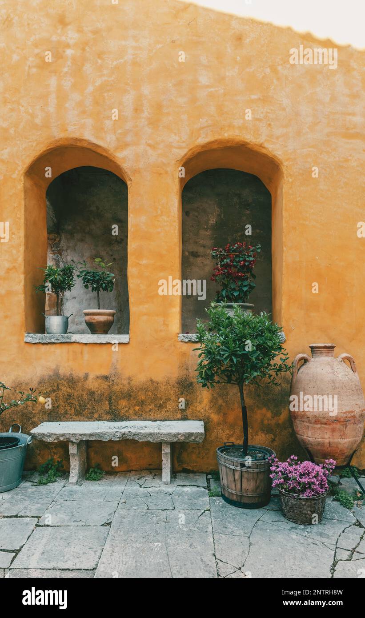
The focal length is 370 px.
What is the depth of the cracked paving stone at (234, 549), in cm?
253.5
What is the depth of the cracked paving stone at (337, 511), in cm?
310.7
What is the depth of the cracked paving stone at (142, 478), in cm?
370.1
